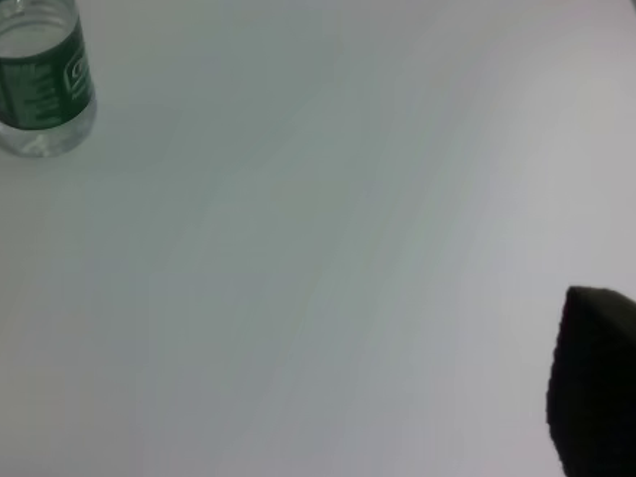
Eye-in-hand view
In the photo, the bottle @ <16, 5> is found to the left of the gripper.
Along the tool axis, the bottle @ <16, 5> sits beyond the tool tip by 12.9 inches.
